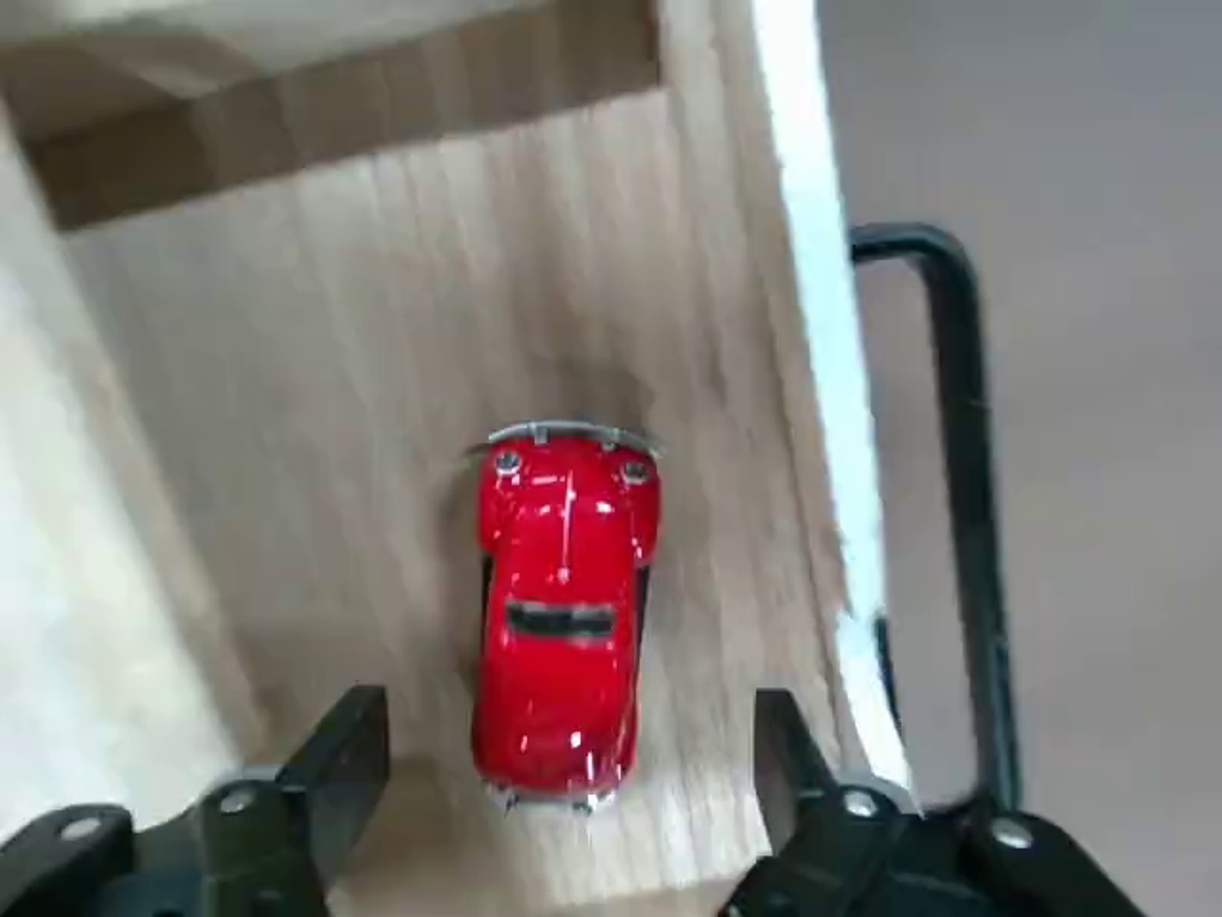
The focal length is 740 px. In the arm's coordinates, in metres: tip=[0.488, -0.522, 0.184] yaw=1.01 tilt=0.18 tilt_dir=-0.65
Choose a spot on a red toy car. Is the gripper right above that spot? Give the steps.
Red toy car: at (564, 631)
Spot straight below the gripper: (577, 693)
Gap right in the image ≈ -0.003 m
Gap up in the image ≈ 0.012 m
Image right, in the arm's axes = (cos(yaw), sin(yaw)) = (cos(1.01), sin(1.01)) = (0.532, 0.847)
Image up, in the arm's axes = (-sin(yaw), cos(yaw)) = (-0.847, 0.532)
Move = gap right × image right + gap up × image up = -0.003 × (0.532, 0.847) + 0.012 × (-0.847, 0.532) = (-0.012, 0.004) m
New position = tip + move = (0.488, -0.522) + (-0.012, 0.004) = (0.476, -0.518) m
Length of the move = √((-0.012)² + 0.004²) = 0.013 m
Lined up (within 0.02 m)? 0.013 < 0.02, so yes
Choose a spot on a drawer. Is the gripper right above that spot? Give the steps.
Drawer: at (361, 438)
Spot straight below the gripper: (577, 693)
Gap right in the image ≈ -0.060 m
Gap up in the image ≈ 0.044 m
Image right, in the arm's axes = (cos(yaw), sin(yaw)) = (cos(1.01), sin(1.01)) = (0.532, 0.847)
Image up, in the arm's axes = (-sin(yaw), cos(yaw)) = (-0.847, 0.532)
Move = gap right × image right + gap up × image up = -0.060 × (0.532, 0.847) + 0.044 × (-0.847, 0.532) = (-0.069, -0.027) m
New position = tip + move = (0.488, -0.522) + (-0.069, -0.027) = (0.419, -0.549) m
Length of the move = √((-0.069)² + (-0.027)²) = 0.074 m
Lined up (within 0.02 m)? 0.074 ≥ 0.02, so no
